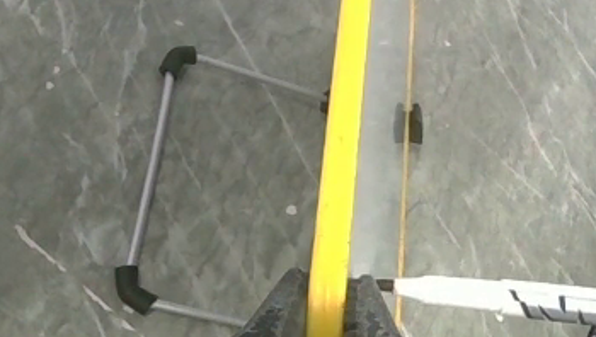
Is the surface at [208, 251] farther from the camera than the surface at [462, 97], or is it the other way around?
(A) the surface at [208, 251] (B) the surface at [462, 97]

(B) the surface at [462, 97]

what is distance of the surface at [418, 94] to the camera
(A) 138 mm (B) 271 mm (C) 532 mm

(C) 532 mm

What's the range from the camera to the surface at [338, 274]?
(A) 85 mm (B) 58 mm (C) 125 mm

(C) 125 mm

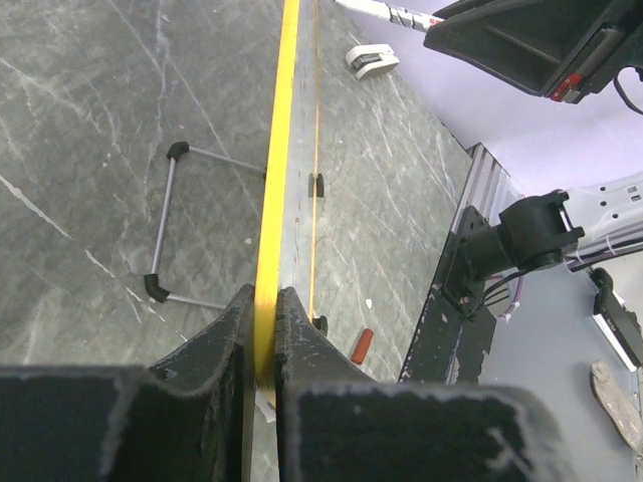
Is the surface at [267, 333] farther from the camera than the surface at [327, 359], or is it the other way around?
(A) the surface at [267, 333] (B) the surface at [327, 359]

(A) the surface at [267, 333]

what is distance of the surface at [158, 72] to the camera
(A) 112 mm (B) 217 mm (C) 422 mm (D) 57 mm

(C) 422 mm

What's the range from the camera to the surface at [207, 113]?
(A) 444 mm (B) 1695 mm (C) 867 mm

(A) 444 mm

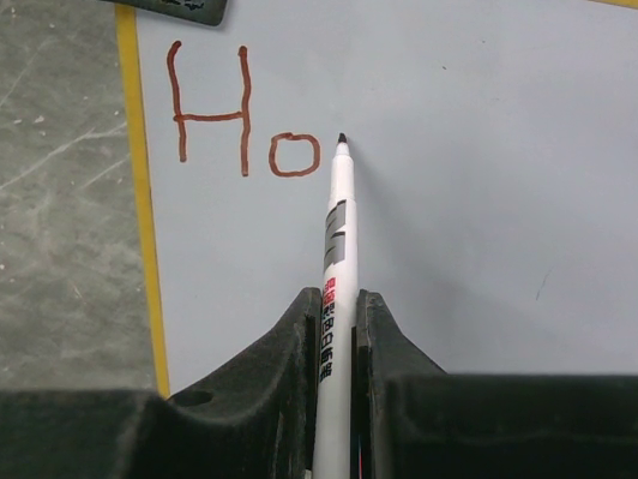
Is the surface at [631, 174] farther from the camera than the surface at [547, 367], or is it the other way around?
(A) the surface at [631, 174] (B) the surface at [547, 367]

(B) the surface at [547, 367]

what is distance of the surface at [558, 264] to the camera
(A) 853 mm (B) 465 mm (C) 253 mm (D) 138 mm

(C) 253 mm

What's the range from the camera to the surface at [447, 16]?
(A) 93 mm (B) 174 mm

(B) 174 mm

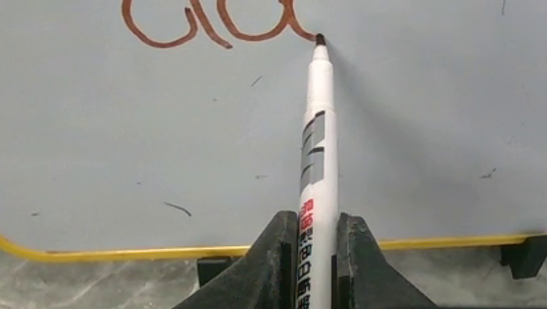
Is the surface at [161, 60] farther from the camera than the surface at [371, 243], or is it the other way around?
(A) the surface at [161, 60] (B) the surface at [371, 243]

(A) the surface at [161, 60]

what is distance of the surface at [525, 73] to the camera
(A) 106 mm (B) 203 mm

(B) 203 mm

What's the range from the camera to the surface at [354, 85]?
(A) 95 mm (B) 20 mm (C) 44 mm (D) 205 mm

(D) 205 mm

